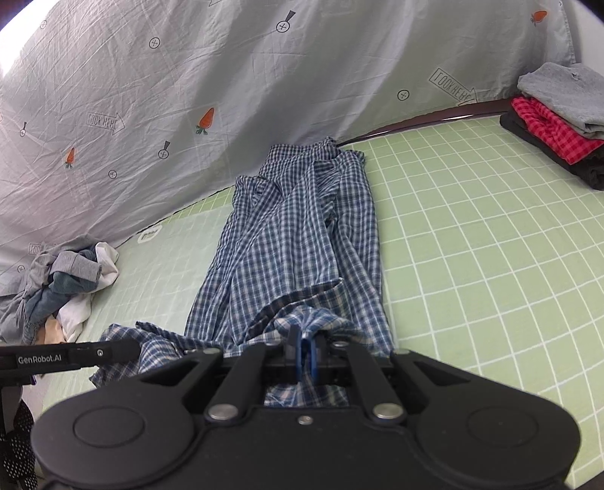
Guess how far point [519, 433] is from the lens. I need it in mm.
39mm.
Which is closer to where the photo was taken from, the worktop located at [472, 233] or point [333, 65]?
The worktop located at [472, 233].
Give the depth of point [347, 251] relative to the camera. I need it in mm.
338mm.
what is distance of point [180, 238] to the camera
I need it in mm.
579mm.
i need the depth for point [118, 461]
I need it in mm.
33mm.
